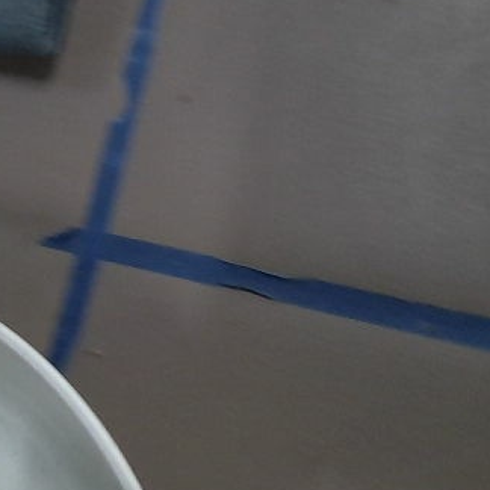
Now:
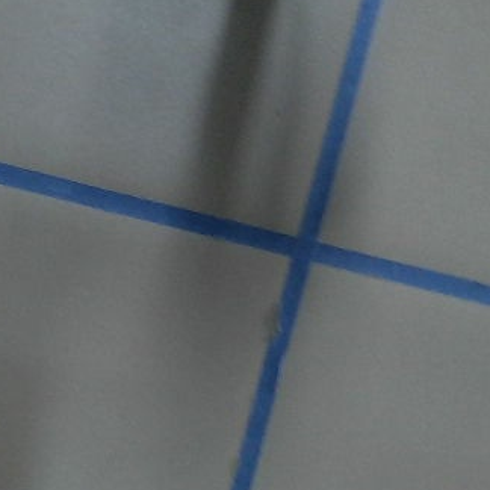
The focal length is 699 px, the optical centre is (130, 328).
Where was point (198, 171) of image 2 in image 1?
out of view
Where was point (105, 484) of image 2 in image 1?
out of view
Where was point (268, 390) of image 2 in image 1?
out of view
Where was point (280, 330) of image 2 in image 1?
out of view
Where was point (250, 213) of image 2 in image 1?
out of view
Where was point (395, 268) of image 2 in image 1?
out of view
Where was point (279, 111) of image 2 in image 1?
out of view
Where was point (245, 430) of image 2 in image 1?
out of view
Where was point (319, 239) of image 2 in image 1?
out of view
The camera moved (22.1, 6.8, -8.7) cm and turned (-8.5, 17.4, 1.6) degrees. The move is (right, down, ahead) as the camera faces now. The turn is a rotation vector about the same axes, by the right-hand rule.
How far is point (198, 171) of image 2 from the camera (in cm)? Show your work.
Match in image 1: out of view, so can't triangulate
Estimated depth ≈ 33.1 cm
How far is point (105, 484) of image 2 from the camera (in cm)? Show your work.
Match in image 1: out of view, so can't triangulate
Estimated depth ≈ 33.6 cm
